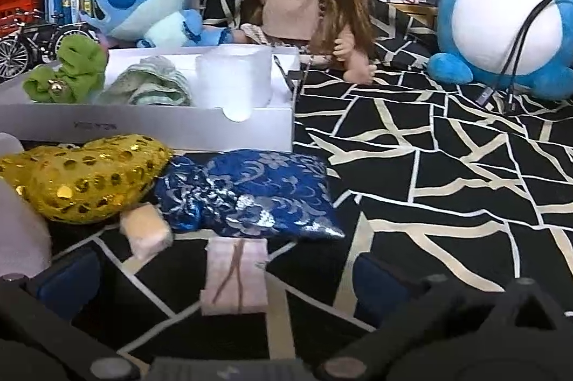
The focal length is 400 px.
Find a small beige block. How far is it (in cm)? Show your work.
Pixel: (145, 236)
Endpoints: (128, 241), (166, 222)
Size in pixels = √((166 − 128)² + (241 − 222)²) = 42 px
True size ≈ 2.1 cm
Distance from the camera = focal length × true size / size in pixels = 400 × 2.1 / 42 = 20.0 cm
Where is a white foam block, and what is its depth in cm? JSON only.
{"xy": [231, 77], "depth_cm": 31.0}
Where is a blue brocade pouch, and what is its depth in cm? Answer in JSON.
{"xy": [256, 195], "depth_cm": 18.4}
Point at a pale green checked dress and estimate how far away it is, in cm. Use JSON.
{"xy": [148, 87], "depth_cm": 30.4}
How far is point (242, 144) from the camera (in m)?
0.279
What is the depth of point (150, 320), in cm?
15.1
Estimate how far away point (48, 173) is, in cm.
16.3
